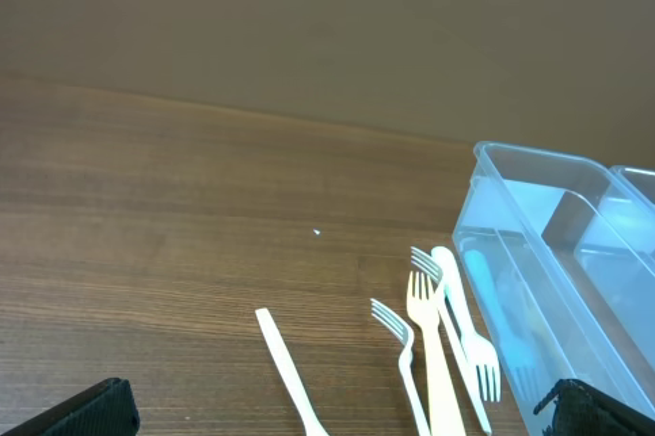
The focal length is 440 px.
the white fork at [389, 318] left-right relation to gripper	right
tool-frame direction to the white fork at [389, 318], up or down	down
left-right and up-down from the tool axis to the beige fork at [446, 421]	right by 0.063 meters, down by 0.145 meters
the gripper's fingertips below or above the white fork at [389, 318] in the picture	below
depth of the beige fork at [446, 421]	0.271 meters
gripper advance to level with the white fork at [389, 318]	0.209 meters
